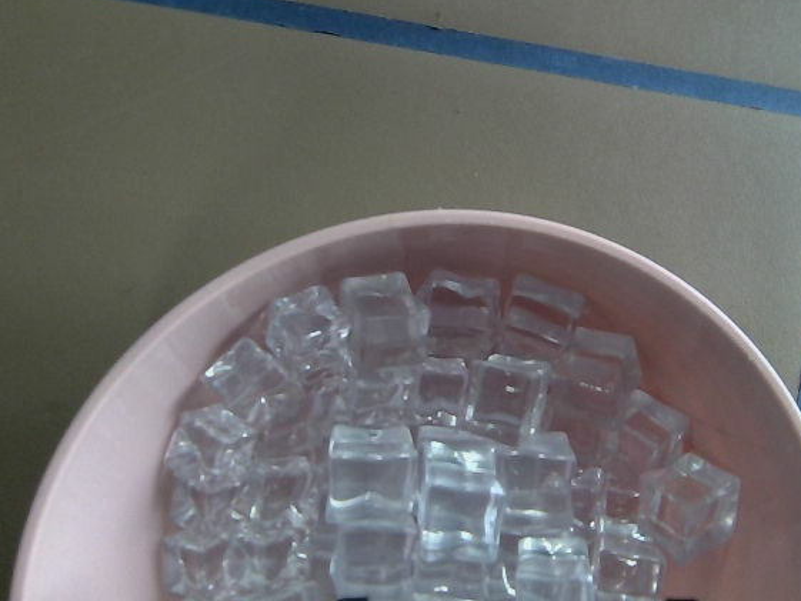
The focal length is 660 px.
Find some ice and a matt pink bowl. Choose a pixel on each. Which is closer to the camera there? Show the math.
Ice: pixel (690, 498), depth ≈ 20.5 cm
Matt pink bowl: pixel (93, 530), depth ≈ 17.1 cm
Compare the depths: 17.1 < 20.5
Closer: matt pink bowl
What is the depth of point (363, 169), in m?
0.252
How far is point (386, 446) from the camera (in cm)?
19.6
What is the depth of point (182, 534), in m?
0.203
